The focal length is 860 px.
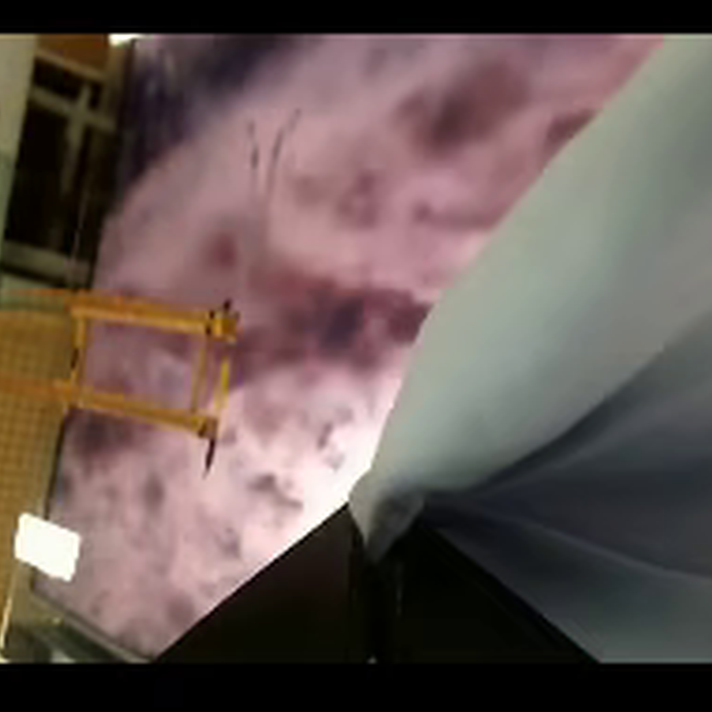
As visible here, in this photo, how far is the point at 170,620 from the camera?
2.682ft

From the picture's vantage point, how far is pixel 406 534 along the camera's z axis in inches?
5.61

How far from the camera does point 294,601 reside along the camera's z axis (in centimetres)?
11.3

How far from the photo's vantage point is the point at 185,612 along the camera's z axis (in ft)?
2.636

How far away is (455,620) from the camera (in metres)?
0.110

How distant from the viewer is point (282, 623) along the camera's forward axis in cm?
10.7

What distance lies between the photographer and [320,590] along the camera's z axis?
0.119 meters
